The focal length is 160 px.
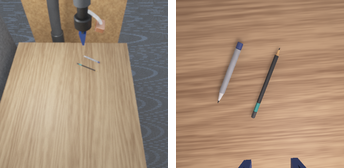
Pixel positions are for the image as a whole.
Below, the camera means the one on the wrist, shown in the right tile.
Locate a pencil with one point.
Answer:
(265,84)

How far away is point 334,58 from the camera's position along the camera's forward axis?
0.969ft

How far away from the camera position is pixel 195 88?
0.315 meters

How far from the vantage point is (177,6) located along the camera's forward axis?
0.293 metres

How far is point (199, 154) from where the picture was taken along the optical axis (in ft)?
1.112

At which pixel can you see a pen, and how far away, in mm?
(230,69), 296 mm

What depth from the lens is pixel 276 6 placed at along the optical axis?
285mm

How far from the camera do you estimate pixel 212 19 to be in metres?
0.294

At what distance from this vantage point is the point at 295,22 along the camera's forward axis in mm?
288
